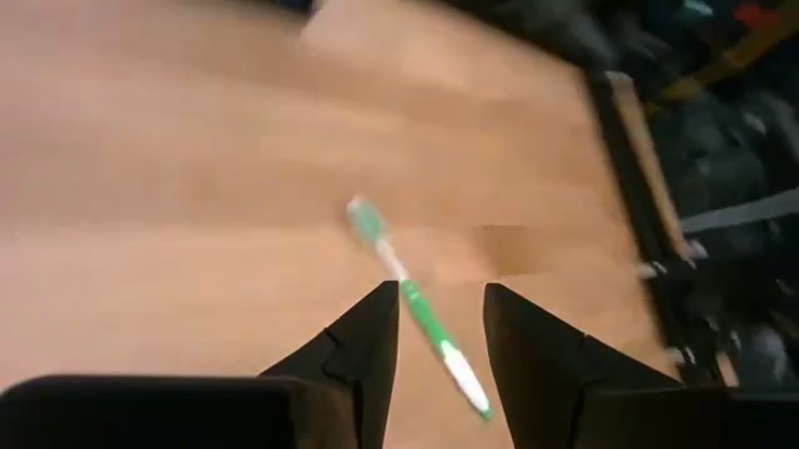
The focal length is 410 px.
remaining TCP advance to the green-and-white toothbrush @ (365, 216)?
Roughly 17.6 centimeters ahead of the tips.

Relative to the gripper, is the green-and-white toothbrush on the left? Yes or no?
yes

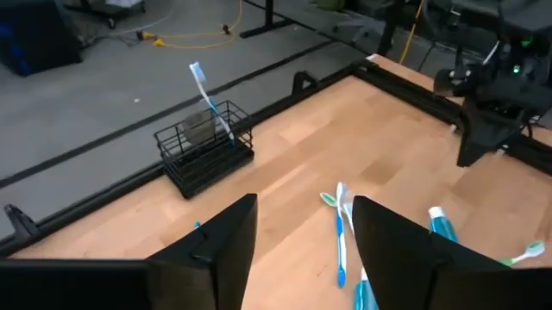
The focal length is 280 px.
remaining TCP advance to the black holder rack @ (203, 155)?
Roughly 39.7 centimeters ahead of the tips.

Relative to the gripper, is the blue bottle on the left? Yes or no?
no

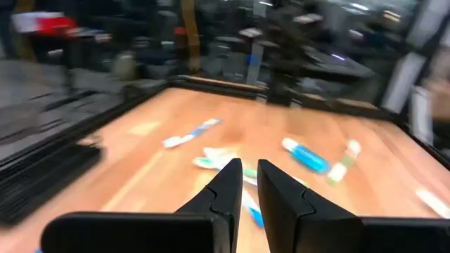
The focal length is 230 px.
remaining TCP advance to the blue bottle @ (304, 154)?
Roughly 28.7 centimeters ahead of the tips.

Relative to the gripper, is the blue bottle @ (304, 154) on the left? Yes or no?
no

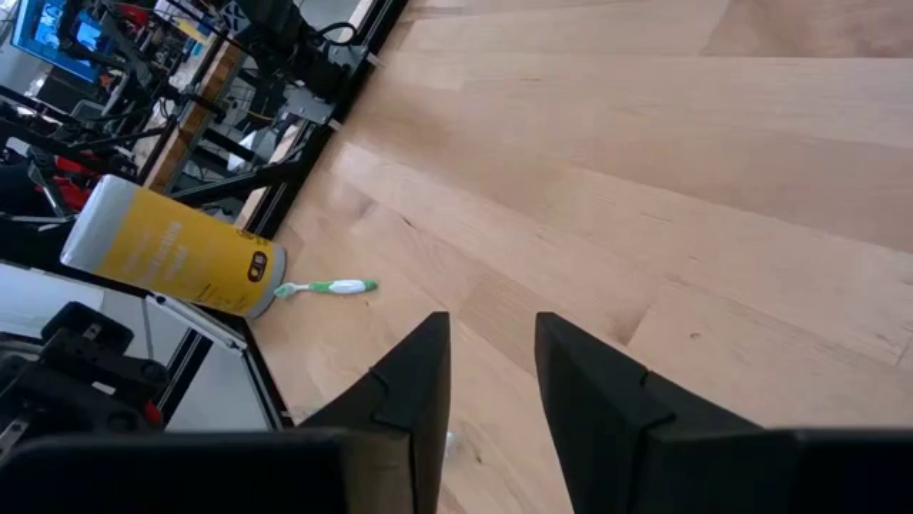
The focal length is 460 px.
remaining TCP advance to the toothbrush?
Roughly 34.6 centimeters ahead of the tips.

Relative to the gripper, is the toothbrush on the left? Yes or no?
yes

